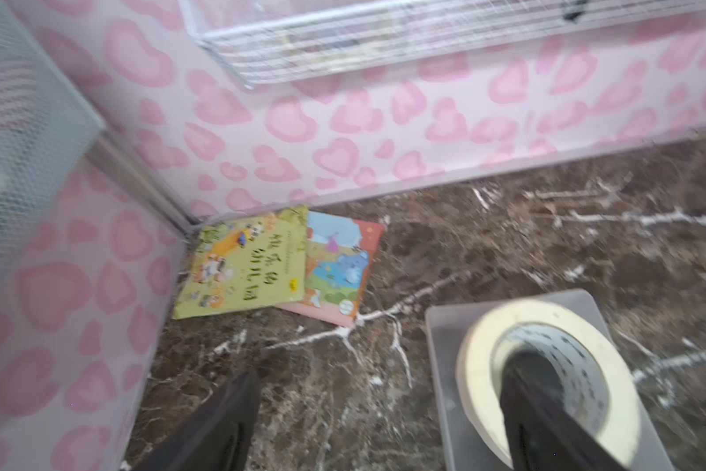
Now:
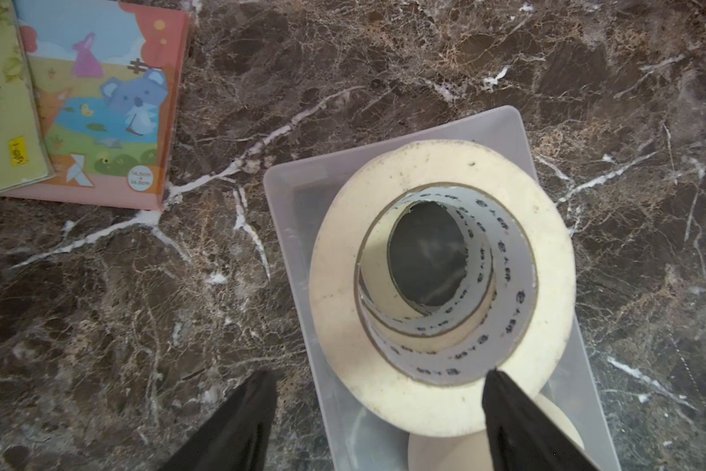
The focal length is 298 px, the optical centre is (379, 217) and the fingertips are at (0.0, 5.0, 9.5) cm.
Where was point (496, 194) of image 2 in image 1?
[574, 334]
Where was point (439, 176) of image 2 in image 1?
[536, 318]
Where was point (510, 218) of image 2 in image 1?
[585, 350]
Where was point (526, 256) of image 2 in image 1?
[599, 376]
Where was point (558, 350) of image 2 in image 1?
[632, 444]
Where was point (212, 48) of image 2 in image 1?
[391, 242]
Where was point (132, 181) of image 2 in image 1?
[341, 307]
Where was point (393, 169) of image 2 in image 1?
[508, 311]
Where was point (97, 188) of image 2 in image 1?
[322, 309]
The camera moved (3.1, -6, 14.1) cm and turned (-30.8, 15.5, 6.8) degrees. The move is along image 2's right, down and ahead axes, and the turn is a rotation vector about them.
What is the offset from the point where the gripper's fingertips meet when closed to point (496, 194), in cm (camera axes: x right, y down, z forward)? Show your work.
Match in image 1: (574, 334)
Lens distortion: small, but non-square pixels can throw off triangulation
Estimated depth ~ 13.2 cm
Right of the camera = (x - centre x) * depth / focal length = (496 - 379) * 13.2 / 298 = 5.2 cm
Down from the camera = (y - centre y) * depth / focal length = (194 - 217) * 13.2 / 298 = -1.0 cm
From the fingertips = (right, down, depth) - fingertips = (5.2, -1.0, 13.2) - (0.0, 5.0, 9.5) = (5.2, -6.0, 3.7) cm
Between the fingers? no
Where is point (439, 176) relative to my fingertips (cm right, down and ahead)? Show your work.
Match in image 1: (536, 318)
Lens distortion: small, but non-square pixels can throw off triangulation
Estimated depth ~ 13.0 cm
Right of the camera = (x - centre x) * depth / focal length = (439 - 379) * 13.0 / 298 = 2.6 cm
Down from the camera = (y - centre y) * depth / focal length = (176 - 217) * 13.0 / 298 = -1.8 cm
From the fingertips = (right, down, depth) - fingertips = (2.6, -1.8, 13.0) - (0.0, 5.0, 9.5) = (2.6, -6.8, 3.5) cm
Between the fingers? no
